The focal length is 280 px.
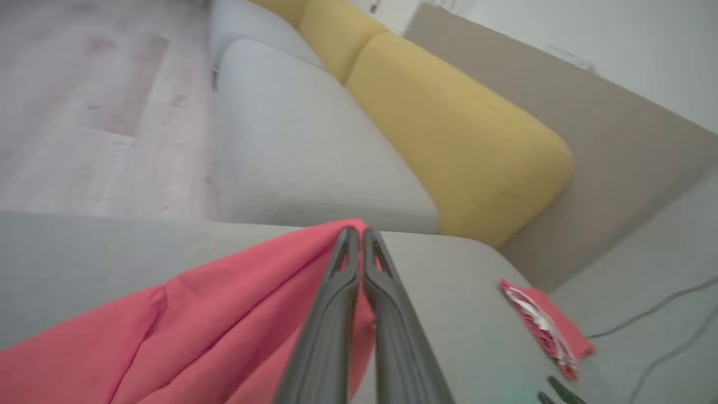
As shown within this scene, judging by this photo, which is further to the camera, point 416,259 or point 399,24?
point 399,24

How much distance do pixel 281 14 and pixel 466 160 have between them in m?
2.19

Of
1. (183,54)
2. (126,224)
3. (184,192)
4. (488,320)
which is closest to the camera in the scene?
(126,224)

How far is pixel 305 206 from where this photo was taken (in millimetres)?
569

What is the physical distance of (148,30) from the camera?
5.403 feet

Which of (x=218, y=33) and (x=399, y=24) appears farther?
(x=399, y=24)

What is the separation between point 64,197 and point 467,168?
43.44 inches

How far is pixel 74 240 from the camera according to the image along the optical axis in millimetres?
266

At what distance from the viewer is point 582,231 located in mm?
830

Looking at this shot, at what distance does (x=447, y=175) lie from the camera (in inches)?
35.17

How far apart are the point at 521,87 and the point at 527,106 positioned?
8.9 centimetres

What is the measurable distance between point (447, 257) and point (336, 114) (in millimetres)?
619

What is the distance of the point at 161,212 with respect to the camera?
2.519 feet

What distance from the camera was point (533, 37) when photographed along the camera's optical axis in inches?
46.07

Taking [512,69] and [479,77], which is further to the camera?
[479,77]

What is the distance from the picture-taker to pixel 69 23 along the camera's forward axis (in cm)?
126.9

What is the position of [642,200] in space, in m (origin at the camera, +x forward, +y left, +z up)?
(0.715, -0.775, 0.040)

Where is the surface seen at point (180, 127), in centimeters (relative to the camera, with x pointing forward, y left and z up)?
(109.2, 71.6, 35.4)

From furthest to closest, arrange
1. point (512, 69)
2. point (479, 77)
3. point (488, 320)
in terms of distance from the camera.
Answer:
1. point (479, 77)
2. point (512, 69)
3. point (488, 320)

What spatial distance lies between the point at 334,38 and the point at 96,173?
1.48 m

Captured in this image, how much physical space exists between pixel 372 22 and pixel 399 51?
466 mm

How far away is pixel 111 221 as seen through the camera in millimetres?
306

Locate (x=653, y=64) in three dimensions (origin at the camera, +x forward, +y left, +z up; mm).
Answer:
(822, -953, 485)
